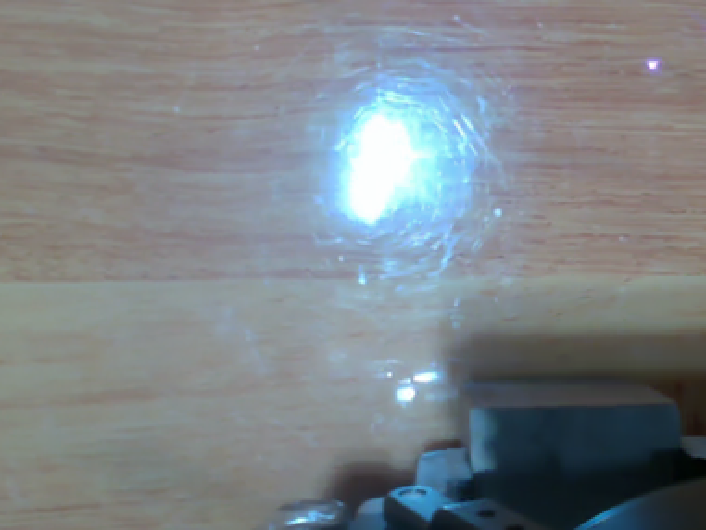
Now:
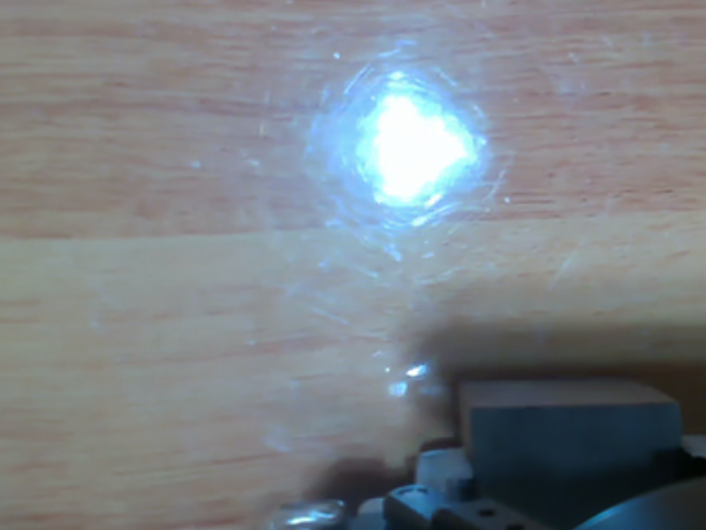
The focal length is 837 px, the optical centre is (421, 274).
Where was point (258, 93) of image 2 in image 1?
[97, 144]
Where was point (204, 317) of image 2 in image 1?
[35, 364]
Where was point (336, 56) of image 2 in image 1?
[176, 110]
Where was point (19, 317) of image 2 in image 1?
out of view
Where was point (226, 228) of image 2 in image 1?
[60, 277]
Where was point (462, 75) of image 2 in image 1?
[300, 133]
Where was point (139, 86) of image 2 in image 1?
out of view
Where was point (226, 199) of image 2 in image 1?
[61, 247]
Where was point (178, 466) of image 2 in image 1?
[3, 511]
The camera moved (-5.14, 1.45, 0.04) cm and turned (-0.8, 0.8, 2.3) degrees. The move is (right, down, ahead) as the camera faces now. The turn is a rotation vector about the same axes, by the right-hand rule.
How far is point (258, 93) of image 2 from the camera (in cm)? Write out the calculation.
In image 1: (97, 144)
Lens distortion: small
With the camera's turn undone = (97, 144) rotated by (0.8, -0.8, -2.3) degrees = (78, 145)
Shift in x = 78 - 258 = -180 px
Pixels from centre = 78 - 421 = -343 px
Depth = (focal length * move right - pixels from centre * move ahead) / shift = (837 * (-5.14) - (-343) * 0.04) / (-180) = (-4302.18 - (-13.72)) / (-180) = -4288.46 / (-180) = 23.8 cm
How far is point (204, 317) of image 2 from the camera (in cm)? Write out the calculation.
In image 1: (35, 364)
Lens distortion: small
With the camera's turn undone = (35, 364) rotated by (0.8, -0.8, -2.3) degrees = (25, 368)
Shift in x = 25 - 204 = -179 px
Pixels from centre = 25 - 421 = -396 px
Depth = (focal length * move right - pixels from centre * move ahead) / shift = (837 * (-5.14) - (-396) * 0.04) / (-179) = (-4302.18 - (-15.84)) / (-179) = -4286.34 / (-179) = 23.9 cm
